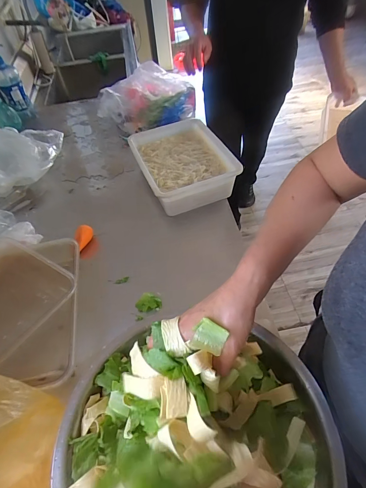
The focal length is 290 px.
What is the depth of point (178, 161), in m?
0.84
